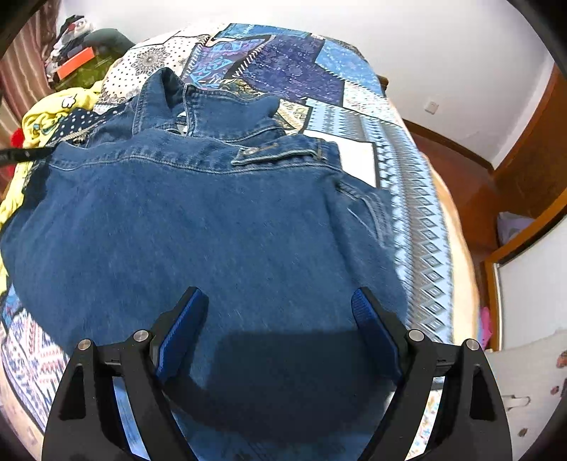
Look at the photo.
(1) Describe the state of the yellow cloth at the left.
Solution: Crumpled and bunched up
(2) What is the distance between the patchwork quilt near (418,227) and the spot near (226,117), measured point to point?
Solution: Roughly 22.8cm in a straight line.
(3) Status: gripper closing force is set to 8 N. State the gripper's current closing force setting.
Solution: The gripper closing force is set to 8 N.
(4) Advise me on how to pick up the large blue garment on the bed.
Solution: Grip a thick seam firmly and lift slowly so the heavy fabric doesn't drag the bed cover along.
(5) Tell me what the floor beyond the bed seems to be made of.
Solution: The floor looks like it is made of dark reddish-brown wood.
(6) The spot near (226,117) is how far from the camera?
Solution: The camera is 21.0cm from the spot near (226,117).
